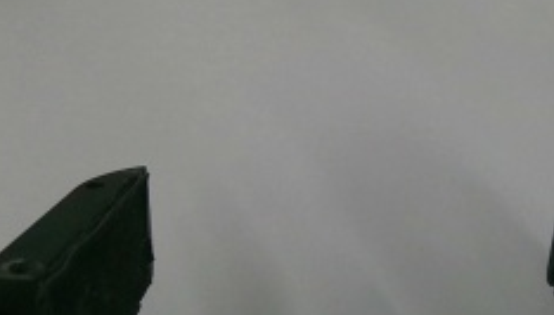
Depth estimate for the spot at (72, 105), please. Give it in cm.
20.6 centimetres

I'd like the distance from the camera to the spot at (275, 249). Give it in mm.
159 millimetres

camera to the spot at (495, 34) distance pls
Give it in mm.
209 millimetres

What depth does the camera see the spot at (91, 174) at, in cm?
18.4 centimetres

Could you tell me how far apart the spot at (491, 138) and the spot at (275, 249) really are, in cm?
8.5 centimetres

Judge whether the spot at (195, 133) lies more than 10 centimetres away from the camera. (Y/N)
Y

